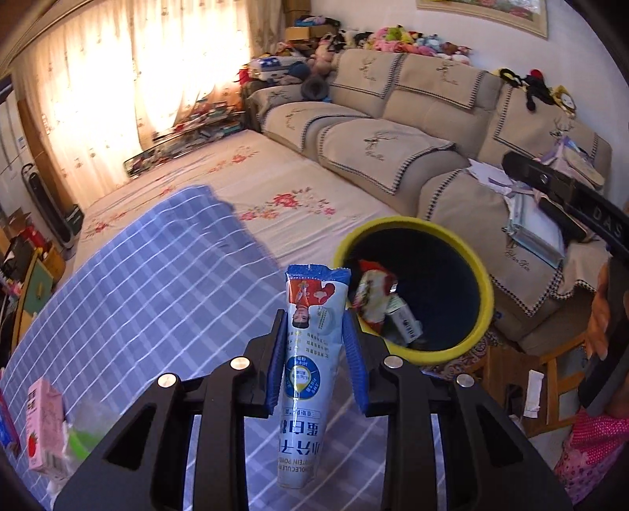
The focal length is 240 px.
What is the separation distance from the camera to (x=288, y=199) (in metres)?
1.223

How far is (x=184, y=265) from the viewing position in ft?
0.838

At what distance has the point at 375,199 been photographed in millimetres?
1183

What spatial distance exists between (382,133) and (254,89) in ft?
4.557

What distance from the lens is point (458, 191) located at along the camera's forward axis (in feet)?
2.583

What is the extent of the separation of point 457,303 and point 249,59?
283.0cm

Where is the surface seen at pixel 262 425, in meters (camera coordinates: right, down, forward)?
(-0.038, 0.127, 0.150)

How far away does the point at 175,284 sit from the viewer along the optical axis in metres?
0.238

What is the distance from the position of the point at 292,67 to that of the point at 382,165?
4.926ft

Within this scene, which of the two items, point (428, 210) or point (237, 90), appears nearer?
point (428, 210)

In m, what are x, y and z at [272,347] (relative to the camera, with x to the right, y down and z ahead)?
(-0.015, 0.033, 0.086)

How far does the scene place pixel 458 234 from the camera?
80.2 centimetres

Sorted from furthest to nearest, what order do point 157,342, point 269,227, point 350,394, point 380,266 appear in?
point 269,227 → point 380,266 → point 157,342 → point 350,394

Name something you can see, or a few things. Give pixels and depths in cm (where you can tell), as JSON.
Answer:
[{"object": "beige sofa", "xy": [393, 130], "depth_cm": 111.3}, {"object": "wooden stool", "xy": [550, 377]}, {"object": "yellow-rimmed bin", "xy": [486, 291], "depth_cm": 27.3}, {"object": "pink carton", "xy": [45, 429]}, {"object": "blue checked cloth", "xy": [138, 283], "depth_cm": 23.6}, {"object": "floral bedsheet", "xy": [275, 189], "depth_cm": 129.8}]

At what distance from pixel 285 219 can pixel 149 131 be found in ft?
6.616

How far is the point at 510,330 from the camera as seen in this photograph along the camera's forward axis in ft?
2.432

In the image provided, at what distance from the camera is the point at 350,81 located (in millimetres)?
1536

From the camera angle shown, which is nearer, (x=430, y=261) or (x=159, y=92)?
(x=430, y=261)
